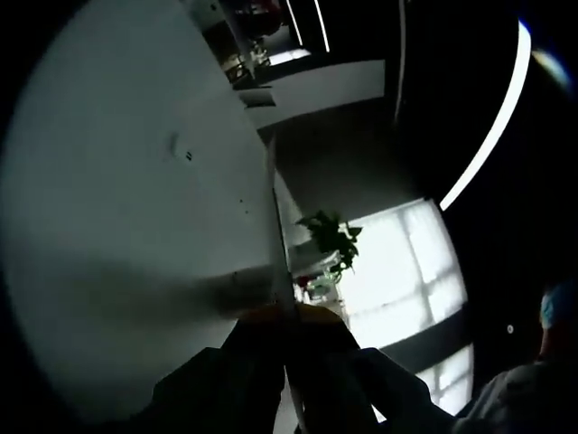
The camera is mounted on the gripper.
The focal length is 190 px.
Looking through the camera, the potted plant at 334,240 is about 40 in away.
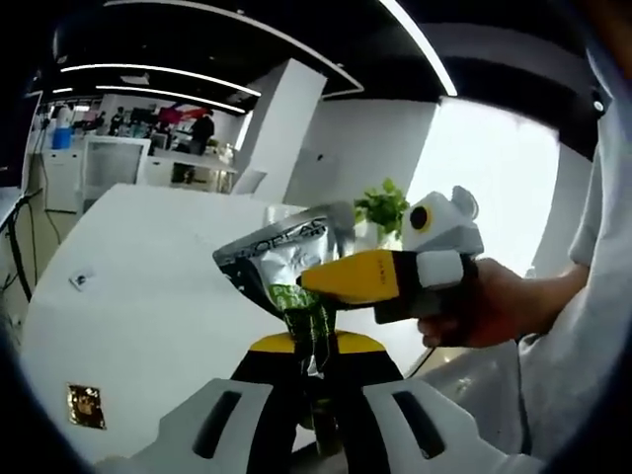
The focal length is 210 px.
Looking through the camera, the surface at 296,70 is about 92 in away.
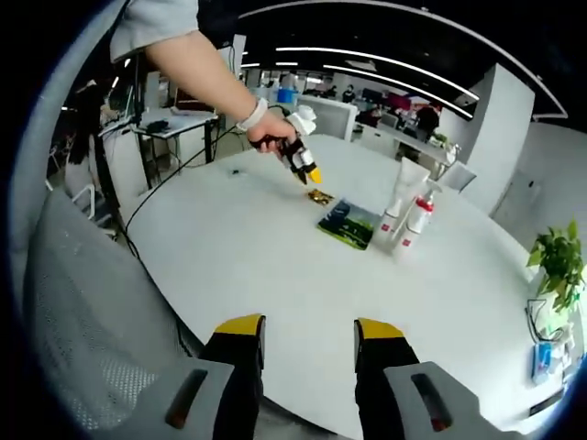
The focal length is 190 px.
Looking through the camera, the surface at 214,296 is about 10 in away.
